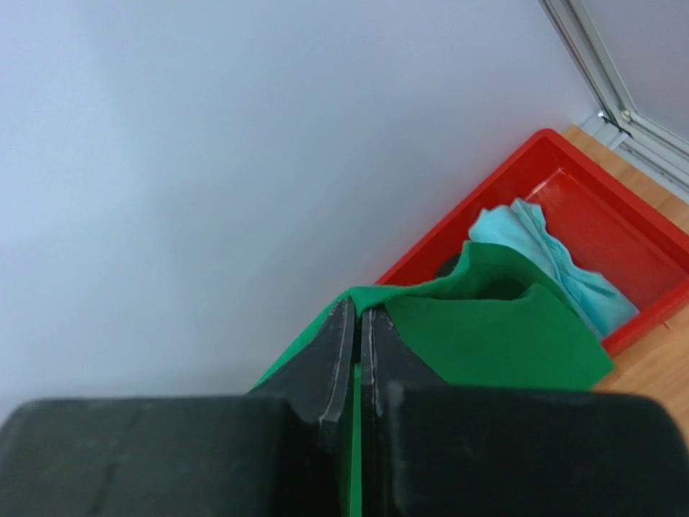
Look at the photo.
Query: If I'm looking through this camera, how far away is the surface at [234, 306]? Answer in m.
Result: 0.722
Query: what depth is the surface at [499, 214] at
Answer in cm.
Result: 64.1
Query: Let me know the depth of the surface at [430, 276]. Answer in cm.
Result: 72.6
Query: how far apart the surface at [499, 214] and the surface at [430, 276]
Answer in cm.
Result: 14.8
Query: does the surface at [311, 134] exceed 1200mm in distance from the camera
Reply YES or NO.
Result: NO
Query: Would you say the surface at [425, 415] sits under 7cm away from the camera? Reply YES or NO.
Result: YES
